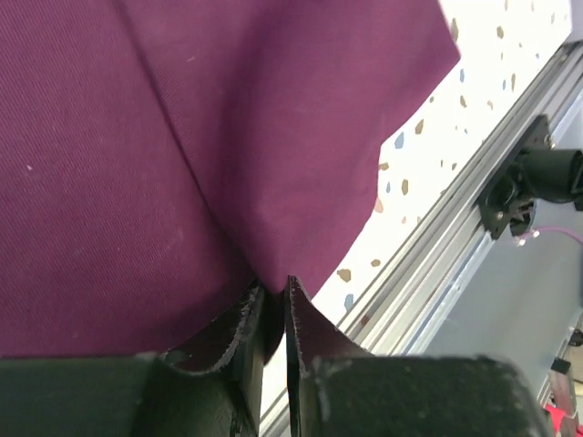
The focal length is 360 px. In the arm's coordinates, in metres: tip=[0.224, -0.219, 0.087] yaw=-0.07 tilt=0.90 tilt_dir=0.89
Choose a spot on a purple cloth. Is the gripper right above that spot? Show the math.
Purple cloth: at (191, 143)
Going straight down, the gripper lands at: (237, 261)
Gap right in the image: about -0.019 m
Gap up in the image: about 0.057 m
Image right, in the arm's axes = (cos(yaw), sin(yaw)) = (cos(-0.07), sin(-0.07)) = (0.998, -0.070)
Image up, in the arm's axes = (-sin(yaw), cos(yaw)) = (0.070, 0.998)
Move = gap right * image right + gap up * image up = -0.019 * (0.998, -0.070) + 0.057 * (0.070, 0.998) = (-0.015, 0.058) m
Target = tip + move = (0.224, -0.219) + (-0.015, 0.058) = (0.209, -0.161) m
Length of the move = sqrt((-0.015)^2 + 0.058^2) = 0.060 m
Lined up (within 0.02 m)? 0.060 >= 0.02, so no
